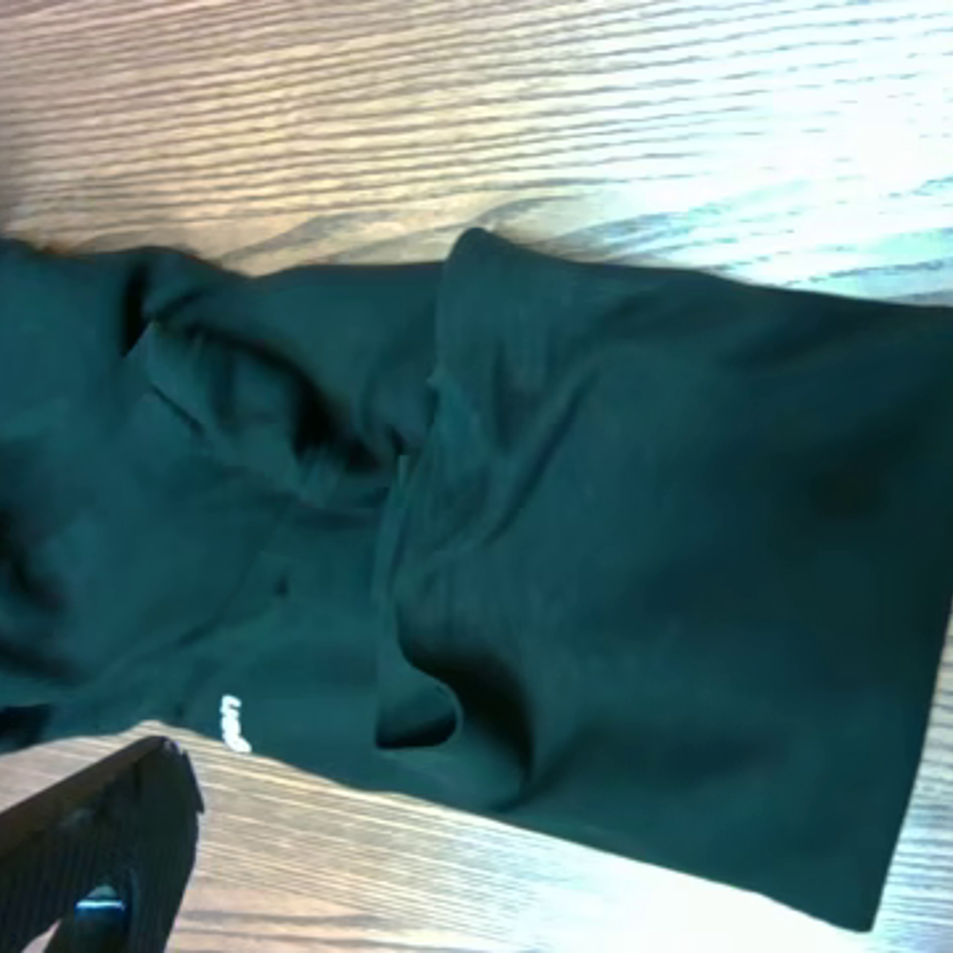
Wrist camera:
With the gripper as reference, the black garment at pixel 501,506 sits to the left.
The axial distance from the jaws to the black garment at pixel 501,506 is 169 millimeters.
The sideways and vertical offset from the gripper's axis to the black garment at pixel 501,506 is 31 millimeters to the left and 51 millimeters down.
